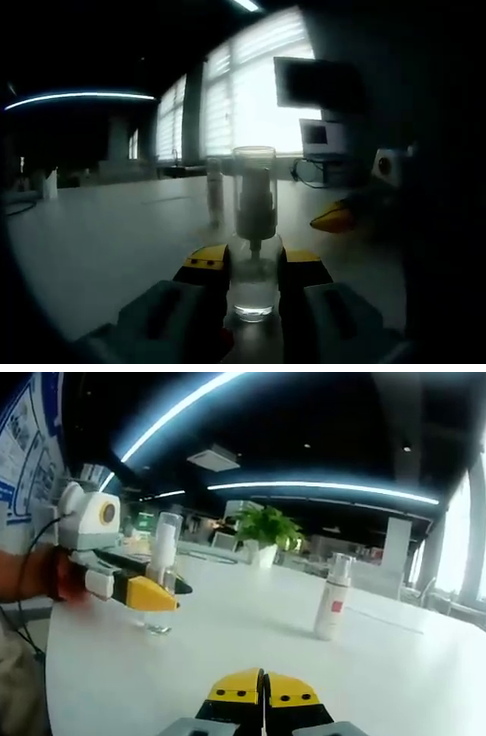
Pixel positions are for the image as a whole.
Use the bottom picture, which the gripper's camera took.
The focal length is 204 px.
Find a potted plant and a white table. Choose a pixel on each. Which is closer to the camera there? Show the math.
Potted plant: at (263, 529), depth ~ 92.4 cm
White table: at (413, 673), depth ~ 18.9 cm
Compare the depths: 18.9 < 92.4
Closer: white table
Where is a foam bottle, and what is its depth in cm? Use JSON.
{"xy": [332, 597], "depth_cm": 26.5}
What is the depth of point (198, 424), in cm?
245.4
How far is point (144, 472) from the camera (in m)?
4.071
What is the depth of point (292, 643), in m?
0.247
